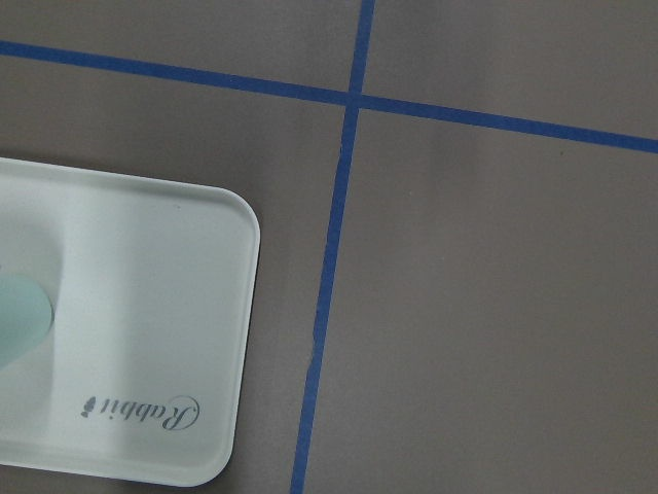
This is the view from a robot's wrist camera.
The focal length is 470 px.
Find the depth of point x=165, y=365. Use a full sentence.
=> Point x=165, y=365 lies at roughly 36.2 centimeters from the camera.
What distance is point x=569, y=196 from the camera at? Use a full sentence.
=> Looking through the camera, point x=569, y=196 is about 36.6 centimeters away.
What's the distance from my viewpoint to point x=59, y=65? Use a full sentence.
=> Point x=59, y=65 lies at roughly 35.1 centimeters from the camera.
